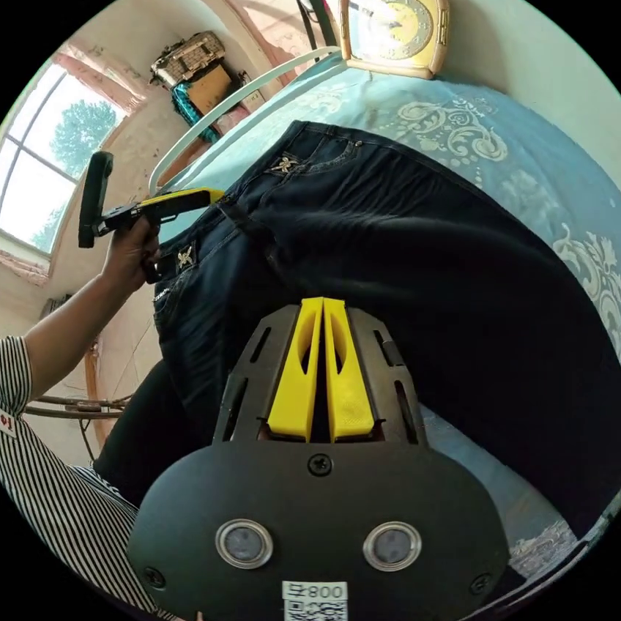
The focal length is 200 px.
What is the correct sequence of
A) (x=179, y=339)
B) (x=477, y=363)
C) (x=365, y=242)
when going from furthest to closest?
(x=179, y=339) → (x=365, y=242) → (x=477, y=363)

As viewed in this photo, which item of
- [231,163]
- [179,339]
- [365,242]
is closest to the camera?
[365,242]

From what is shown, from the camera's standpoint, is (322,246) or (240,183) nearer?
(322,246)

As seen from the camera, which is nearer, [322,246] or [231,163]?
[322,246]

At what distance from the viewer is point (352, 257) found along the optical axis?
24.1 cm

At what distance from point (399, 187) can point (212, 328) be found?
13.25 inches

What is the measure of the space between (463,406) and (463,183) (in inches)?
10.95

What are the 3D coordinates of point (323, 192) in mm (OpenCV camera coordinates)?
(18, -178, 280)

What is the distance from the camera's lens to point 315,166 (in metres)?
0.296

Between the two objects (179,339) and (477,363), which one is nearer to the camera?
(477,363)

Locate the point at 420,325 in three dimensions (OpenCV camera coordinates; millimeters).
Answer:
(116, 16, 197)

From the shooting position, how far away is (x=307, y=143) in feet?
1.027

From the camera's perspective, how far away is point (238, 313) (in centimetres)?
26.4

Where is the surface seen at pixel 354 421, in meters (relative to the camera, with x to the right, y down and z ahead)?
(0.014, 0.036, 0.061)

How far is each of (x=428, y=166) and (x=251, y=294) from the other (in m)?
0.308

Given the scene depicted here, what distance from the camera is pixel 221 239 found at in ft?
1.106

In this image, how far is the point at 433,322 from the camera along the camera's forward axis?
0.192 metres

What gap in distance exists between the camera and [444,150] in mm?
228

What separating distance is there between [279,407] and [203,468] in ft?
0.102

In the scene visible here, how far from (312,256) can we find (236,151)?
1.439 ft

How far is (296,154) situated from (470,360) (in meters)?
0.424

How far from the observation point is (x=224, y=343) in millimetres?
260

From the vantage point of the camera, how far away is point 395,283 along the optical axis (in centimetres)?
21.6
